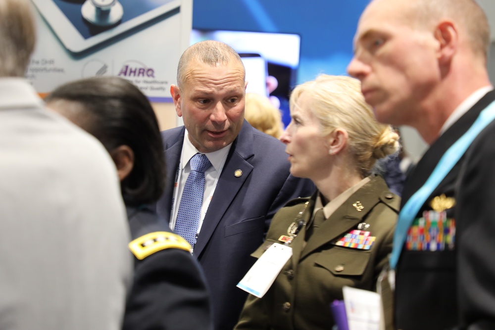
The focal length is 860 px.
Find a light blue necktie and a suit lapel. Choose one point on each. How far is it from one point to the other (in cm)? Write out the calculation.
Light blue necktie: pixel (192, 200), depth ≈ 263.9 cm
Suit lapel: pixel (227, 185), depth ≈ 262.9 cm
Gap in the image plane ≈ 11.6 cm
Depth gap = 263.9 - 262.9 = 1.0 cm
Distance = √(gap in the image plane² + depth gap²) = √(11.6² + 1.0²) = 11.6 cm
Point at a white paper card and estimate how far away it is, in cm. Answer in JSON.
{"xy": [266, 270], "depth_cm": 232.9}
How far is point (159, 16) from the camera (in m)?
3.161
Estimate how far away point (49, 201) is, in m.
1.503
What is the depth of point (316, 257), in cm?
230.3
